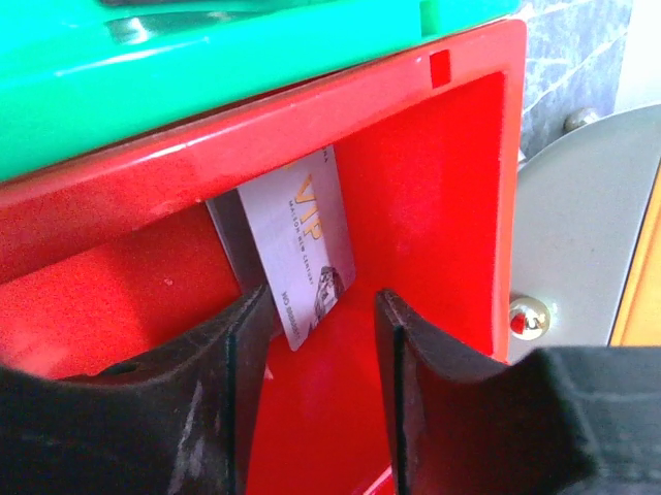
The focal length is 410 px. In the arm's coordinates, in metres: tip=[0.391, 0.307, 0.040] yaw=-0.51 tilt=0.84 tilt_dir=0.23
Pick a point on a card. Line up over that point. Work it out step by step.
Card: at (305, 253)
Spot straight below the gripper: (298, 272)
Gap right in the picture ≈ 0.004 m
Gap up in the picture ≈ 0.008 m
Picture right, in the arm's axes = (cos(yaw), sin(yaw)) = (cos(-0.51), sin(-0.51)) = (0.873, -0.488)
Picture up, in the arm's axes = (-sin(yaw), cos(yaw)) = (0.488, 0.873)
Move = gap right × picture right + gap up × picture up = 0.004 × (0.873, -0.488) + 0.008 × (0.488, 0.873) = (0.007, 0.005) m
Target = tip + move = (0.391, 0.307) + (0.007, 0.005) = (0.398, 0.312) m
Distance to move = √(0.007² + 0.005²) = 0.009 m
Lined up to begin with (within 0.02 m)? 0.009 < 0.02, so yes
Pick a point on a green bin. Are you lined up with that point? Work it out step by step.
Green bin: at (207, 72)
Spot straight below the gripper: (298, 272)
Gap right in the picture ≈ -0.059 m
Gap up in the picture ≈ 0.071 m
Picture right, in the arm's axes = (cos(yaw), sin(yaw)) = (cos(-0.51), sin(-0.51)) = (0.873, -0.488)
Picture up, in the arm's axes = (-sin(yaw), cos(yaw)) = (0.488, 0.873)
Move = gap right × picture right + gap up × picture up = -0.059 × (0.873, -0.488) + 0.071 × (0.488, 0.873) = (-0.017, 0.091) m
Target = tip + move = (0.391, 0.307) + (-0.017, 0.091) = (0.374, 0.398) m
Distance to move = √((-0.017)² + 0.091²) = 0.093 m
Lined up (within 0.02 m)? 0.093 ≥ 0.02, so no
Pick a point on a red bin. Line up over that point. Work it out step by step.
Red bin: at (444, 206)
Spot straight below the gripper: (298, 272)
Gap right in the picture ≈ 0.024 m
Gap up in the picture ≈ 0.034 m
Picture right, in the arm's axes = (cos(yaw), sin(yaw)) = (cos(-0.51), sin(-0.51)) = (0.873, -0.488)
Picture up, in the arm's axes = (-sin(yaw), cos(yaw)) = (0.488, 0.873)
Move = gap right × picture right + gap up × picture up = 0.024 × (0.873, -0.488) + 0.034 × (0.488, 0.873) = (0.038, 0.018) m
Target = tip + move = (0.391, 0.307) + (0.038, 0.018) = (0.429, 0.325) m
Distance to move = √(0.038² + 0.018²) = 0.042 m
Lined up to begin with (within 0.02 m)? 0.042 ≥ 0.02, so no
